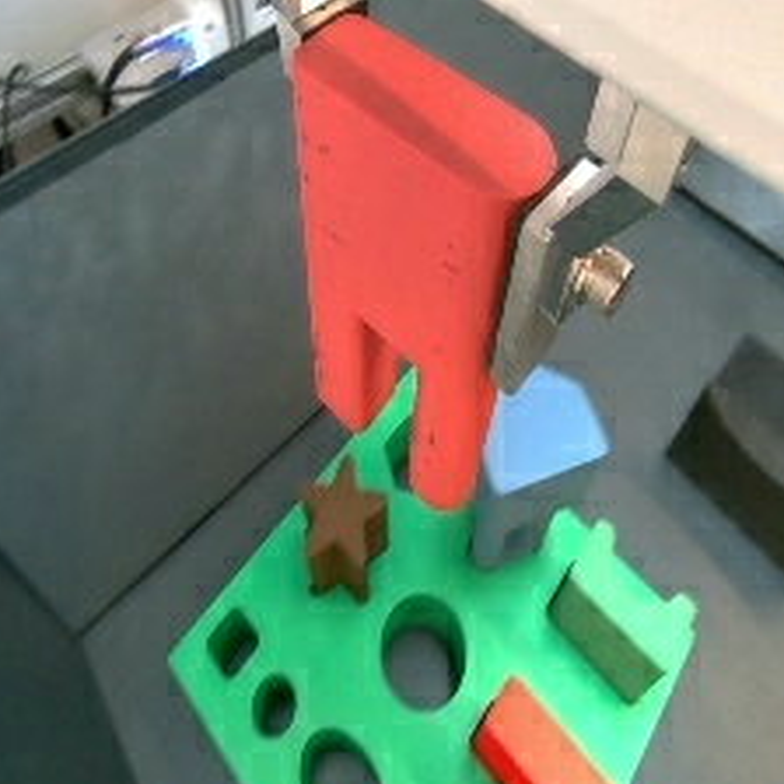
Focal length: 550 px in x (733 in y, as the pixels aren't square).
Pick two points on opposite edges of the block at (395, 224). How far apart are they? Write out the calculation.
Actual span ≈ 10.9 cm
Edges: (346, 420), (437, 61)
Apparent span = √((437 − 346)² + (420 − 61)²) = 370 px
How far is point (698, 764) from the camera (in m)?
0.346
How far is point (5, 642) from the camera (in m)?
0.322
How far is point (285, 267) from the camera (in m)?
0.443
